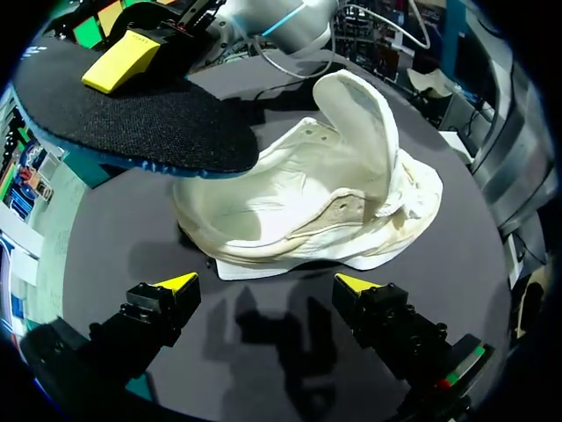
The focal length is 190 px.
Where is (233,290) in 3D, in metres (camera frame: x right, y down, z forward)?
(-0.045, 0.087, 0.186)

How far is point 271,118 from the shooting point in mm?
329

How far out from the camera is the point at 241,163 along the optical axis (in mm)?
90

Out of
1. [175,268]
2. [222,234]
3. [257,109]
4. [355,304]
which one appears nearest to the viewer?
[355,304]

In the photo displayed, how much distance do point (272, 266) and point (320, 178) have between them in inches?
3.96

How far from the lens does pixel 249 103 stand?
37.3 cm

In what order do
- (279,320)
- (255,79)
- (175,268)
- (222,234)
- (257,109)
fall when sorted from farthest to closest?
1. (255,79)
2. (257,109)
3. (175,268)
4. (279,320)
5. (222,234)

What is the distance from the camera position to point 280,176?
176 mm

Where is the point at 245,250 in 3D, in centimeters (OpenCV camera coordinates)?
(-2.0, 2.7, 12.5)

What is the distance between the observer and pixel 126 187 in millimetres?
299

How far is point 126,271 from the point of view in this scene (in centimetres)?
20.8

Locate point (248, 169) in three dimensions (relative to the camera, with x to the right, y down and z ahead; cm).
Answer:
(-1.3, -2.1, 9.4)

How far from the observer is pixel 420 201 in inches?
4.59

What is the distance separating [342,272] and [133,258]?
0.959 feet

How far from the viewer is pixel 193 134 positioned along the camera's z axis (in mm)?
72

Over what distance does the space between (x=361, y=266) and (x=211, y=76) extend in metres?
0.771

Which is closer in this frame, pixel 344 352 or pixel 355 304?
pixel 355 304

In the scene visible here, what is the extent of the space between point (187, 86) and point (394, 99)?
0.490 metres

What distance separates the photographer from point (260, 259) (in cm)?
13.2

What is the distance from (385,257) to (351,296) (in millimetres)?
113

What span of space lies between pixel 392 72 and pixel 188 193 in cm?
320.7

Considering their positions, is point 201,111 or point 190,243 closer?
point 201,111

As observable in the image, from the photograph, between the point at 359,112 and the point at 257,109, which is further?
the point at 257,109
